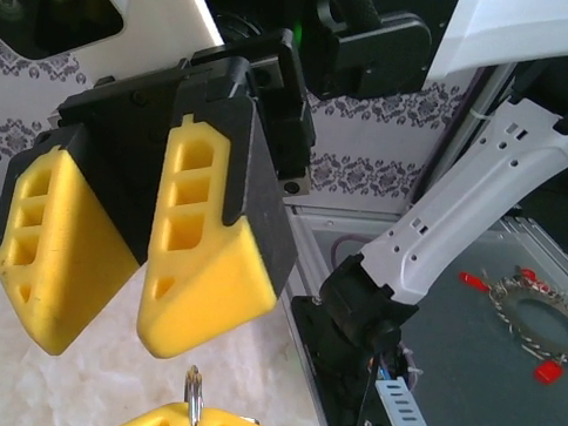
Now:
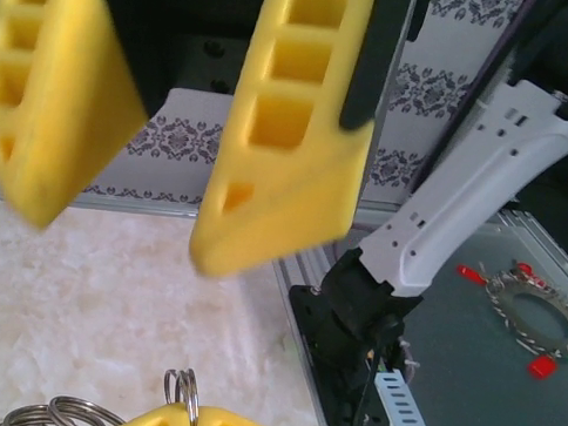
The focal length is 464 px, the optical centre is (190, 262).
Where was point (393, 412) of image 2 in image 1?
[397, 419]
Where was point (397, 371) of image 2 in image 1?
[400, 378]
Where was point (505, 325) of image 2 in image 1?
[509, 331]
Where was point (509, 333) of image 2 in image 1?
[514, 339]
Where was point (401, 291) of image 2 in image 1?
[401, 296]
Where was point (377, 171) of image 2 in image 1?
[375, 182]
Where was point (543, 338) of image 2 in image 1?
[549, 343]
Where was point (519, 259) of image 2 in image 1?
[522, 265]
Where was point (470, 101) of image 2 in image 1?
[463, 111]
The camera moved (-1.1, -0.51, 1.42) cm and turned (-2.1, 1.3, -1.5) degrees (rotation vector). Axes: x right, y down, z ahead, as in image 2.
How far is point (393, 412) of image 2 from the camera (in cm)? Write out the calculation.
Match in image 1: (397, 419)
Lens distortion: small
With the camera's turn undone = (397, 419) rotated by (2.1, -1.3, 1.5) degrees = (378, 404)
Disparity in x = 378 - 393 = -15 px
Pixels from centre = 378 - 190 = 188 px
Depth = (focal length * move right - pixels from centre * move ahead) / disparity = (464 * (-1.1) - 188 * 1.42) / (-15) = (-510.4 - 266.96) / (-15) = -777.36 / (-15) = 51.8 cm
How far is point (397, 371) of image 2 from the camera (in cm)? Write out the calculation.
Match in image 1: (400, 378)
Lens distortion: small
With the camera's turn undone = (400, 378) rotated by (2.1, -1.3, 1.5) degrees = (383, 364)
Disparity in x = 383 - 397 = -14 px
Pixels from centre = 383 - 190 = 193 px
Depth = (focal length * move right - pixels from centre * move ahead) / disparity = (464 * (-1.1) - 193 * 1.42) / (-14) = (-510.4 - 274.06) / (-14) = -784.46 / (-14) = 56.0 cm
